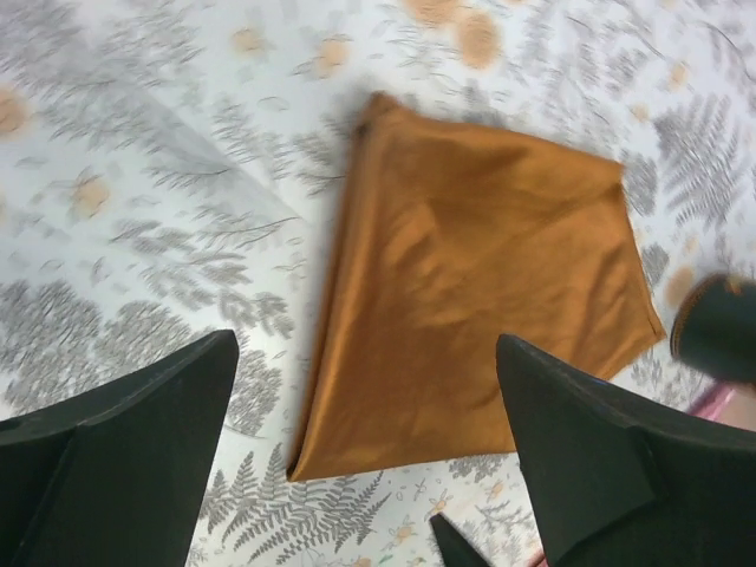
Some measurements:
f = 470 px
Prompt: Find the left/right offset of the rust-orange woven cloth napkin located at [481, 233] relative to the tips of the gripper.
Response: Best guess: 0.074 m to the right.

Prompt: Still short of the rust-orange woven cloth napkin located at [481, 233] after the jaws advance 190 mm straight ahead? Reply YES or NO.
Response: NO.

